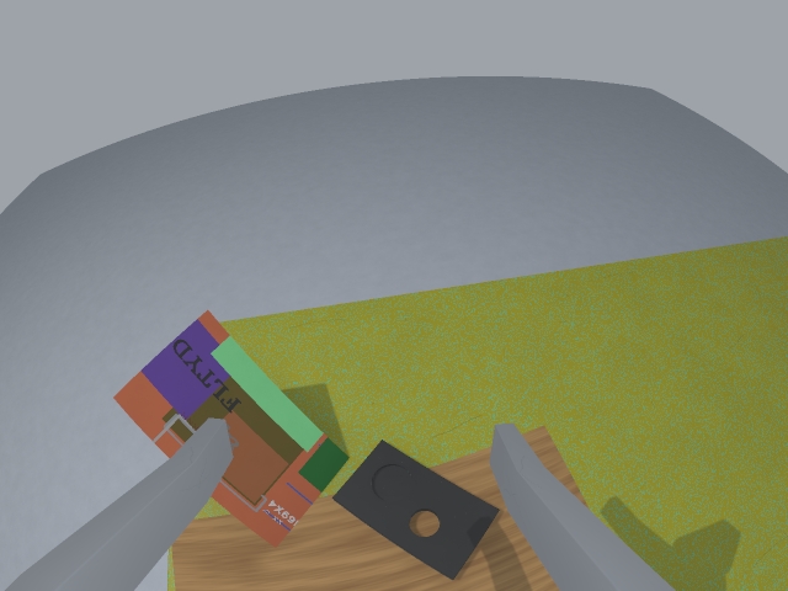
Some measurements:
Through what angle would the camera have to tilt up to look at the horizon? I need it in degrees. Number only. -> 44
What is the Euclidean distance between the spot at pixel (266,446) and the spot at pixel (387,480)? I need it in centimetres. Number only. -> 10
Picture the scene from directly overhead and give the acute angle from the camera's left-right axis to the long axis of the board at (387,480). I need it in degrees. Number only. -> 36
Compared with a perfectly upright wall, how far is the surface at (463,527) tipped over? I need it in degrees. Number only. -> 90
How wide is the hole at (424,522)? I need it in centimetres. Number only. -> 2
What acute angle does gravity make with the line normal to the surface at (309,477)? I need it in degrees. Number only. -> 45
